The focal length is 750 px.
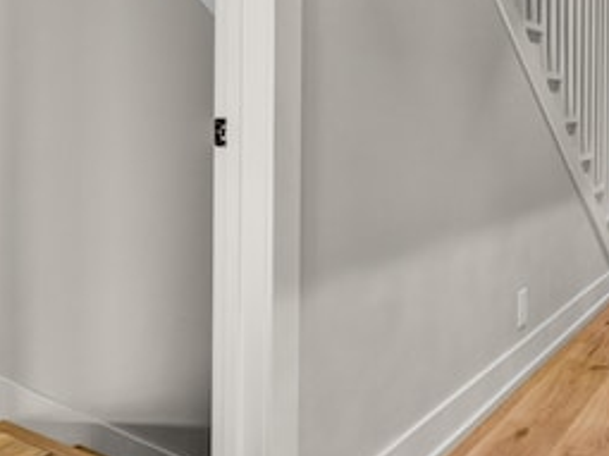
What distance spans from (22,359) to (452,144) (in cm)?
144

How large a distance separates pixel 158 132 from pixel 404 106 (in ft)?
2.30

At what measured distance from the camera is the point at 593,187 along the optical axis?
348cm

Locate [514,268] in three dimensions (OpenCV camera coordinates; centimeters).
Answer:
(72, 13, 256)

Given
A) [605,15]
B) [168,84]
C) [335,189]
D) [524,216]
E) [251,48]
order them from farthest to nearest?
1. [605,15]
2. [524,216]
3. [168,84]
4. [335,189]
5. [251,48]

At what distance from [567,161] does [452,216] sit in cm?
115

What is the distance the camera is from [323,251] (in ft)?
5.20

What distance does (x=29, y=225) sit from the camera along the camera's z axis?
232cm

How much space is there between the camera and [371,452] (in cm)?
181

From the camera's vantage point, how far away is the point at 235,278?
56.2 inches

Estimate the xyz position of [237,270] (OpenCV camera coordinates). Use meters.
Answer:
(-0.12, 0.07, 1.42)

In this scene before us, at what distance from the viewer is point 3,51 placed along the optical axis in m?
2.26

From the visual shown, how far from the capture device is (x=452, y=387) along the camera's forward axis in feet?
7.14

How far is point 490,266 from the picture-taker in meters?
2.38

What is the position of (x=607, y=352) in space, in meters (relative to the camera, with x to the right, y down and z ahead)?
(1.18, 0.47, 2.94)

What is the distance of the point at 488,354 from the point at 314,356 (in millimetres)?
983

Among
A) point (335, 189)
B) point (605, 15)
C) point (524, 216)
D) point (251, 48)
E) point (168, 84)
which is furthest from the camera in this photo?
point (605, 15)

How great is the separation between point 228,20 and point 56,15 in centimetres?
105

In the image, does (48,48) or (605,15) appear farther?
(605,15)

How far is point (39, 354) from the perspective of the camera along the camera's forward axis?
2.35m

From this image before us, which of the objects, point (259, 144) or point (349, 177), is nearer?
point (259, 144)

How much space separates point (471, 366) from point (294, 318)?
981mm

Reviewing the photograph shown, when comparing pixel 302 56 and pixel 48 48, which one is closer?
pixel 302 56
